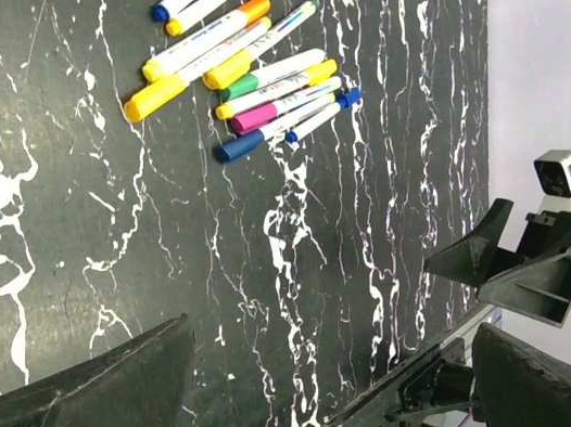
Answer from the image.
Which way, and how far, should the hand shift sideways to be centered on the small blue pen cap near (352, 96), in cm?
Right by 1.5 centimeters.
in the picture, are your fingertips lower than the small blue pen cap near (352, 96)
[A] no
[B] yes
[B] yes
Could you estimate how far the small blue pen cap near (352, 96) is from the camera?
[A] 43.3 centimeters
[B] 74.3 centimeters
[A] 43.3 centimeters
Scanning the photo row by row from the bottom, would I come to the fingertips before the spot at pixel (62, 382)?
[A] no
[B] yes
[A] no
